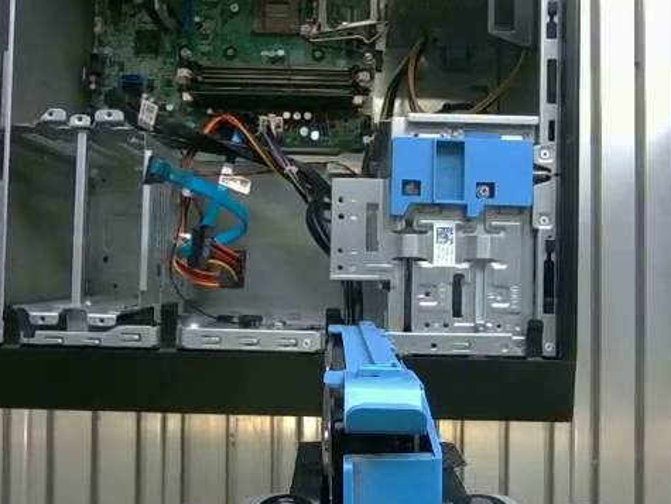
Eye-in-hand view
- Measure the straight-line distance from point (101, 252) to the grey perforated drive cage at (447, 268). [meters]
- About 0.313 m.
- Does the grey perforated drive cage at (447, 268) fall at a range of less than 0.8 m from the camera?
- Yes.
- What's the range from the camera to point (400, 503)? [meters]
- About 0.116 m.
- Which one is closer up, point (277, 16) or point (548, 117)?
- Point (548, 117).
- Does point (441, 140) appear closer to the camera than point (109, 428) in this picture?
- Yes.
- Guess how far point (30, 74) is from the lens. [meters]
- About 0.358 m.
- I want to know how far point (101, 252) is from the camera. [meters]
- About 0.487 m.
